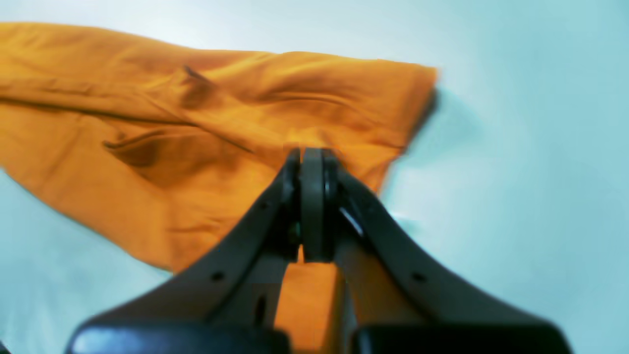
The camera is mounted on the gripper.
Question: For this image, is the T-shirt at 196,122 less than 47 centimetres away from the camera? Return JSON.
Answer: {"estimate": true}

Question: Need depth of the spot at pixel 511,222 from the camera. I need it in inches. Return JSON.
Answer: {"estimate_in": 7.6}

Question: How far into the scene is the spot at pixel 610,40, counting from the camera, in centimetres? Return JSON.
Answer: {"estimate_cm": 21.1}

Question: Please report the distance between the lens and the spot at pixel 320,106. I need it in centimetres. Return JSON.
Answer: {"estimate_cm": 21.0}

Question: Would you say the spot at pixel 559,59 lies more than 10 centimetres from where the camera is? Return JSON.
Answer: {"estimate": true}

